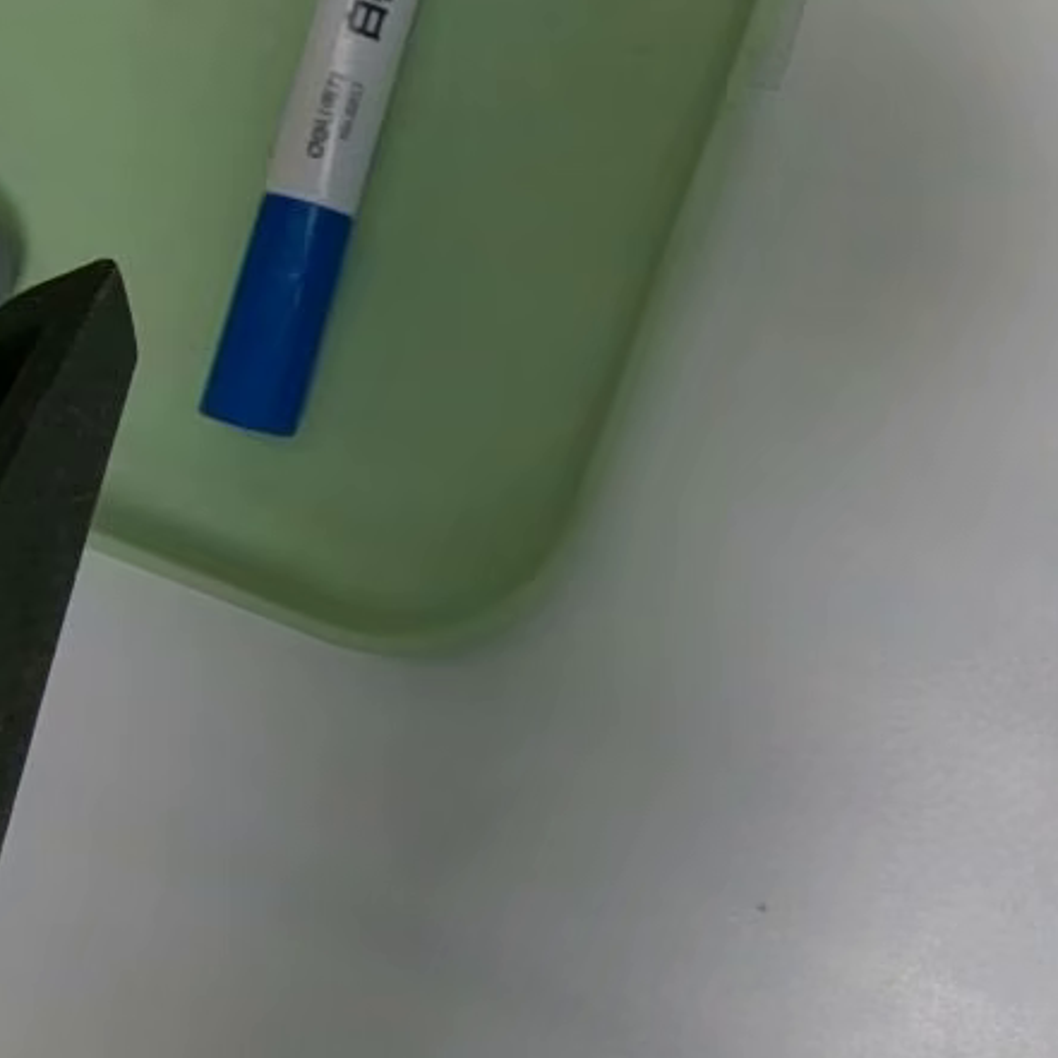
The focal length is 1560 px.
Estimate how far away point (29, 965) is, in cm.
26.9
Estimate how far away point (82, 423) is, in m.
0.109
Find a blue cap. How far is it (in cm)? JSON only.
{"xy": [301, 233], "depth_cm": 25.3}
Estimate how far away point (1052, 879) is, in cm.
24.9
